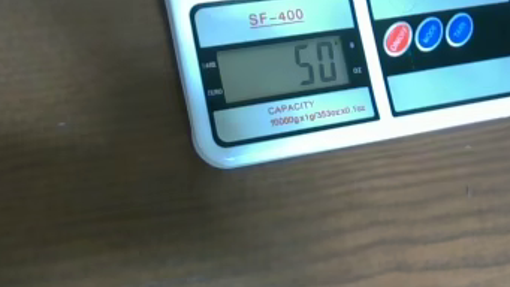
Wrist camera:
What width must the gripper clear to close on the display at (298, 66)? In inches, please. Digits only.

0.8

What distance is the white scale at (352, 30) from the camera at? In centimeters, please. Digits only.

19.4

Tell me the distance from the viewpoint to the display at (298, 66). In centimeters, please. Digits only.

18.9

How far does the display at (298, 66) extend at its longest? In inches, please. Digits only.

2.0

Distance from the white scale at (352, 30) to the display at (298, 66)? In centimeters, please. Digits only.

2.8

